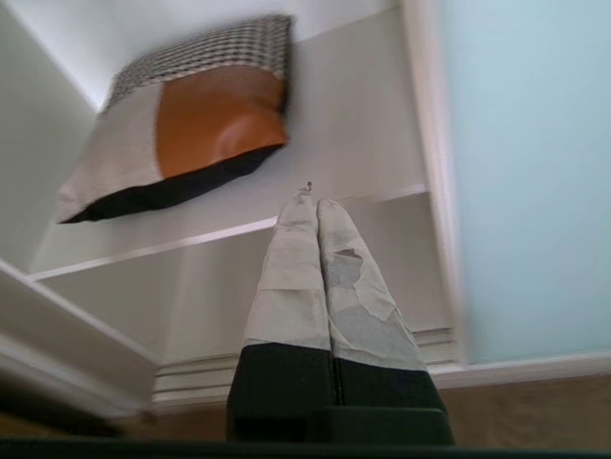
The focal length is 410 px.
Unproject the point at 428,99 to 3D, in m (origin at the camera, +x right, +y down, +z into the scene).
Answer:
(0.098, -0.104, 0.335)

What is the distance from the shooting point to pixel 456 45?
30.6cm

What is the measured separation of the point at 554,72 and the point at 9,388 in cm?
102.4

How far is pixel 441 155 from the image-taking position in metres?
0.38

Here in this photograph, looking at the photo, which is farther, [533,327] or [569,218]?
[533,327]

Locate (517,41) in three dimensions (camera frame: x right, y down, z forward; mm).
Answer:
(155, -138, 310)

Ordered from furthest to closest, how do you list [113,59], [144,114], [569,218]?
[113,59] > [144,114] > [569,218]

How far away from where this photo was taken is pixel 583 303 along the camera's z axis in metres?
0.63

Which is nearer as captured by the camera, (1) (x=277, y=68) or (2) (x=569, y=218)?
(2) (x=569, y=218)

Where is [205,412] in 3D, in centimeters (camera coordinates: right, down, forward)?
(-24.5, 45.0, 98.8)

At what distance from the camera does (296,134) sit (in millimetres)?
672

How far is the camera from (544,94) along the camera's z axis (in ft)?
1.14

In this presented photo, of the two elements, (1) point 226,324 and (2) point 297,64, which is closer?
(2) point 297,64

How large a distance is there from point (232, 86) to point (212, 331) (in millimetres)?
673

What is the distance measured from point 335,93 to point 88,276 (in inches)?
24.86

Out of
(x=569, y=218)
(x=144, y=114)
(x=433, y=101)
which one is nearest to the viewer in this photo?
(x=433, y=101)

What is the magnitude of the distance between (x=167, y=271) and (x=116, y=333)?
0.26 meters

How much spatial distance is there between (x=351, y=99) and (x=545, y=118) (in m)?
0.36

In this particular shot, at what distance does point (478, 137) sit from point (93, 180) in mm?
543

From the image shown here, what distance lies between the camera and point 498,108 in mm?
352

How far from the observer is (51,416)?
0.92 meters

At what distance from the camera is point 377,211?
1.08m

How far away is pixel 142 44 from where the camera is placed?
0.84m
